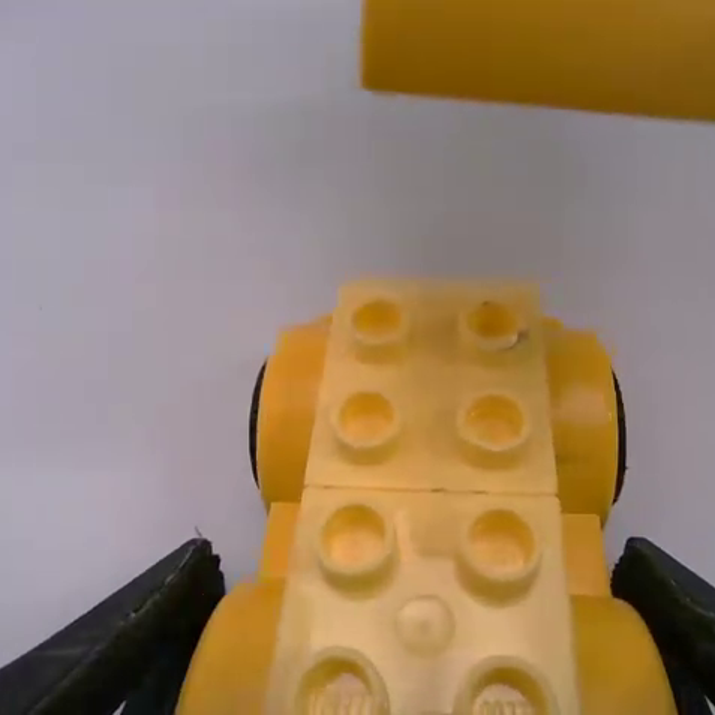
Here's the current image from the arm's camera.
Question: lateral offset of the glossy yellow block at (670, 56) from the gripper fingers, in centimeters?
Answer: 1.9 cm to the right

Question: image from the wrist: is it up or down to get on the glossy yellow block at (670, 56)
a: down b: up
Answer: b

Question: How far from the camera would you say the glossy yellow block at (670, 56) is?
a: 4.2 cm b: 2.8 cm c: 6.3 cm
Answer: a

